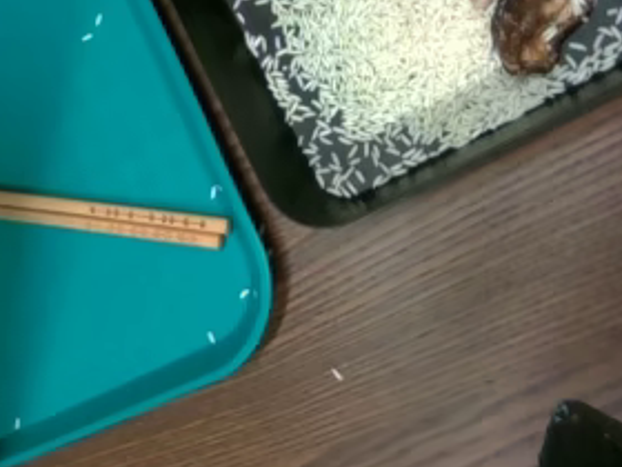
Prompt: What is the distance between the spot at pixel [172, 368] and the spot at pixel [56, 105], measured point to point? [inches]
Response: Approximately 5.7 in

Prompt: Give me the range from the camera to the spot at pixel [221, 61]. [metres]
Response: Approximately 0.319 m

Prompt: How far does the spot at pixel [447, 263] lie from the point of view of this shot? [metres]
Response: Approximately 0.309 m

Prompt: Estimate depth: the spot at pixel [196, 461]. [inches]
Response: Approximately 13.9 in

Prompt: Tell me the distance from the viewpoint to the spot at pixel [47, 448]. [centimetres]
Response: Approximately 36.3 cm

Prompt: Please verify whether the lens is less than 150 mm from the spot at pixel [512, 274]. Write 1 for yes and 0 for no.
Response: 0

